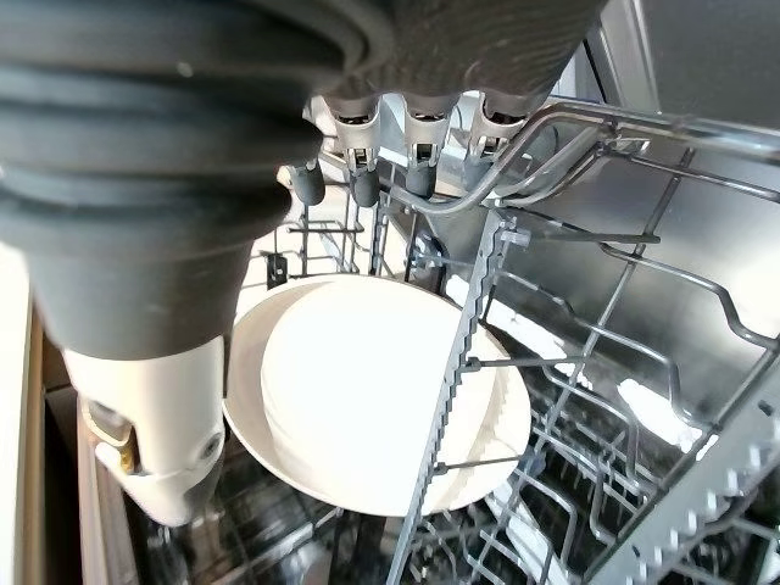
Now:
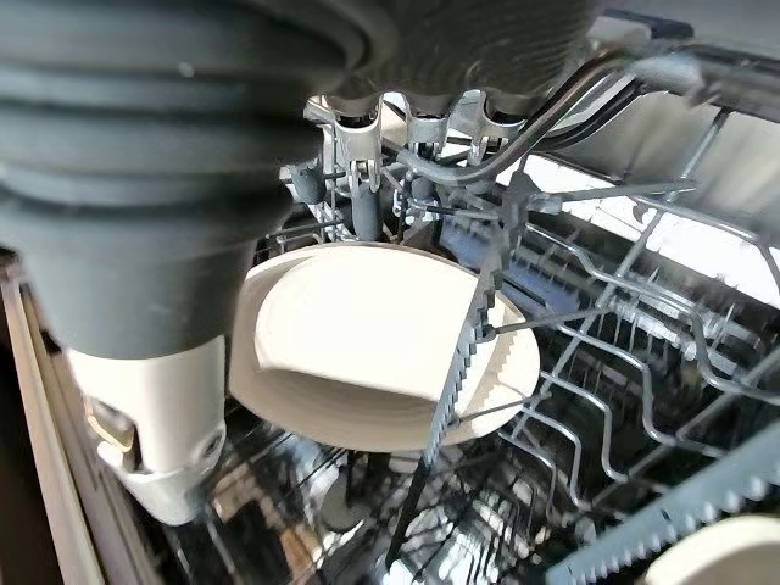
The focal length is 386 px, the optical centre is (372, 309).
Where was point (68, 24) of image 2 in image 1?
on the gripper
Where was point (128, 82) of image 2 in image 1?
on the gripper
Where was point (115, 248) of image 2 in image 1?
on the gripper
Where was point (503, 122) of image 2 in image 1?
on the gripper
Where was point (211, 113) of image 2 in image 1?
on the gripper
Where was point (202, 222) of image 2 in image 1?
on the gripper
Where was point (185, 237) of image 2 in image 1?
on the gripper
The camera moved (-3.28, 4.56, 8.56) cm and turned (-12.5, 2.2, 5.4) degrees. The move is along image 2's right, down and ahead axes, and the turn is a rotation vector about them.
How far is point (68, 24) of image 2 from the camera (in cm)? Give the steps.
In image 1: it moves with the camera, so can't triangulate
Depth by eye ≈ 3.6 cm
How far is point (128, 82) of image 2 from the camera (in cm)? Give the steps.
In image 1: it moves with the camera, so can't triangulate
Depth by eye ≈ 4.0 cm
